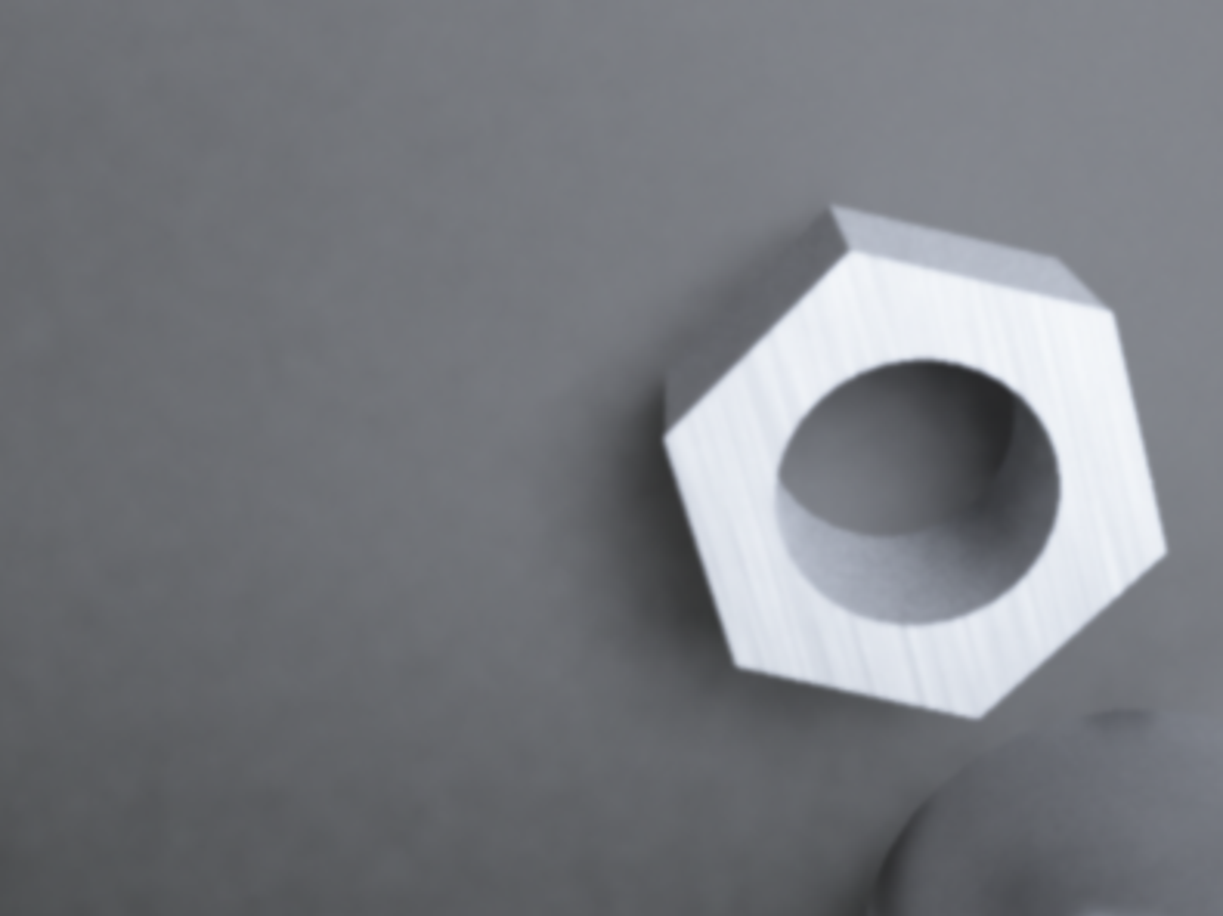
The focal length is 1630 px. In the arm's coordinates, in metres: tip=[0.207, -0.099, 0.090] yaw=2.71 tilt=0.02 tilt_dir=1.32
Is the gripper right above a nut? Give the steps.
Nut: at (948, 577)
Where the gripper would land: (787, 567)
Gap right in the picture ≈ 0.016 m
Gap up in the picture ≈ -0.005 m
Picture right, in the arm's axes = (cos(yaw), sin(yaw)) = (cos(2.71), sin(2.71)) = (-0.908, 0.418)
Picture up, in the arm's axes = (-sin(yaw), cos(yaw)) = (-0.418, -0.908)
Move = gap right × picture right + gap up × picture up = 0.016 × (-0.908, 0.418) + (-0.005) × (-0.418, -0.908) = (-0.012, 0.011) m
Target = tip + move = (0.207, -0.099) + (-0.012, 0.011) = (0.195, -0.088) m
Distance to move = √((-0.012)² + 0.011²) = 0.016 m
Lined up (within 0.02 m)? 0.016 < 0.02, so yes
